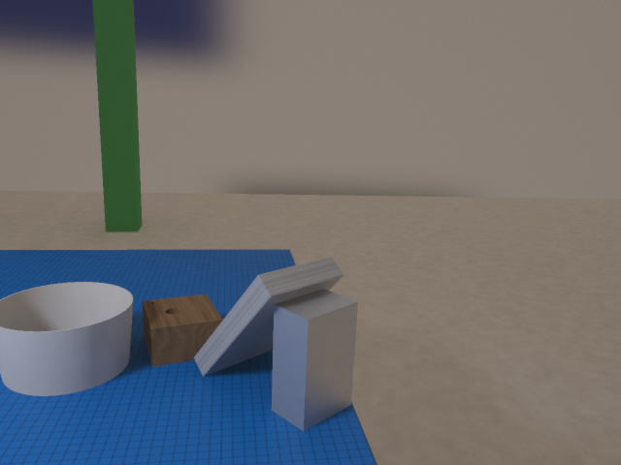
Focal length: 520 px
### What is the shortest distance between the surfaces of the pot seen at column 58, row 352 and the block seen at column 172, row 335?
approx. 1.5 centimetres

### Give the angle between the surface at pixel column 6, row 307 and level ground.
approx. 85 deg

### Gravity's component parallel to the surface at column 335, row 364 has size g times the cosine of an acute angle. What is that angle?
approx. 0 deg

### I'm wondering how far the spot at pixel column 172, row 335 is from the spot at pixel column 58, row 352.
approx. 10.6 centimetres

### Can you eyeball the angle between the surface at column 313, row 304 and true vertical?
approx. 90 deg

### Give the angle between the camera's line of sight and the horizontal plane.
approx. 14 deg

